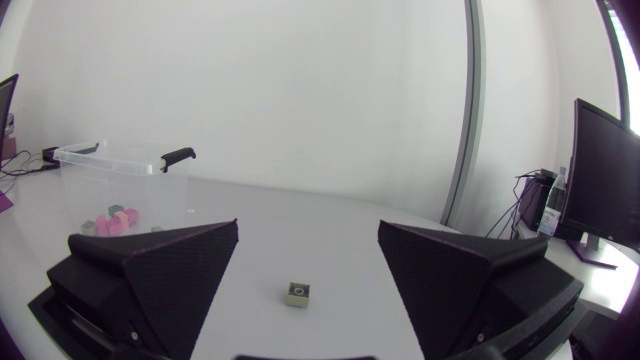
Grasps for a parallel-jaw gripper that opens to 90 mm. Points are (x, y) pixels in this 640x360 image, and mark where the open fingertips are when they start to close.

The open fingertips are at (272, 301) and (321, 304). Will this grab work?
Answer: Yes

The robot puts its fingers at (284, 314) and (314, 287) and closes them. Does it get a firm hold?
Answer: Yes

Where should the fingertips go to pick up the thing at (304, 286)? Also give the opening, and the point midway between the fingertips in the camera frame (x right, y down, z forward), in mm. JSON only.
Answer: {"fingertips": [[280, 295], [315, 300]], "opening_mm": 52, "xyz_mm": [-19, 189, 293]}

